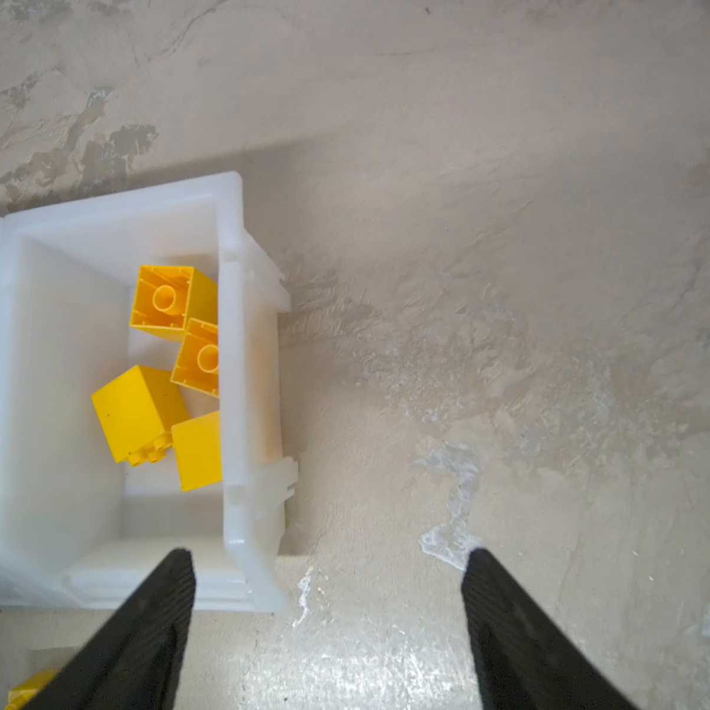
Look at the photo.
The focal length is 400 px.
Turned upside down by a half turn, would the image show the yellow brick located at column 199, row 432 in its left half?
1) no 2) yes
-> 1
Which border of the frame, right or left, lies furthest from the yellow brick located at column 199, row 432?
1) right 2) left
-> 1
